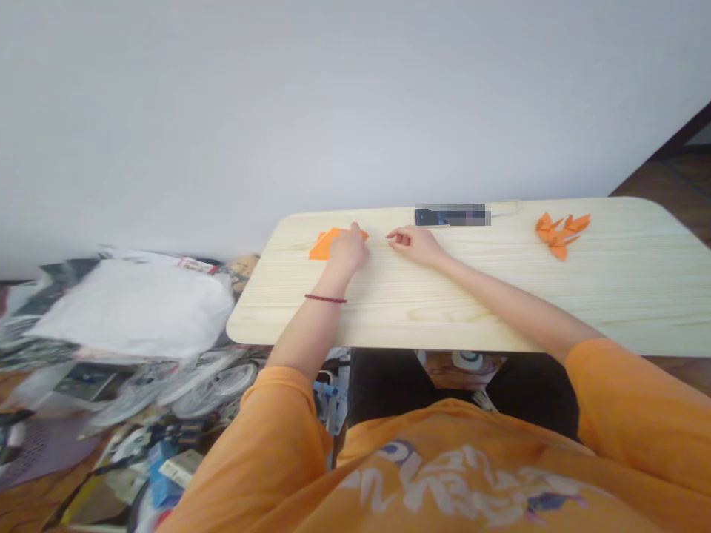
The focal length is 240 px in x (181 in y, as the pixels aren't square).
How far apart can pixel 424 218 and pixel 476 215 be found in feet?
0.338

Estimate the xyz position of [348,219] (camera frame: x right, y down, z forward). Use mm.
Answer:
(-13, -141, 540)

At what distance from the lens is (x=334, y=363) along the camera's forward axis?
3.024 ft

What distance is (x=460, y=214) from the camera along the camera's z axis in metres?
0.443

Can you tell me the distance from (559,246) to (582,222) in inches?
3.27

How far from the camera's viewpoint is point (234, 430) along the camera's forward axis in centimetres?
21.1

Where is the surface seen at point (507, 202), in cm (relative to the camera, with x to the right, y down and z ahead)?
(31.9, -17.9, 46.4)

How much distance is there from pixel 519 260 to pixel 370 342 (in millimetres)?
303

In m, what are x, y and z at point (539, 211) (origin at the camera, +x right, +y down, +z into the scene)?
(0.365, -0.148, 0.429)

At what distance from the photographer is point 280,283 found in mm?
463

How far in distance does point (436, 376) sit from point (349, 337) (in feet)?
2.296

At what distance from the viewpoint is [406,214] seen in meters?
0.507

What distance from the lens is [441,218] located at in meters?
0.460

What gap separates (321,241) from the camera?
20.21 inches

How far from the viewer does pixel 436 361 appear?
2.930ft

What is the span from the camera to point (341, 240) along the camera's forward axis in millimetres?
401

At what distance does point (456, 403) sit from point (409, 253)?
0.352 metres
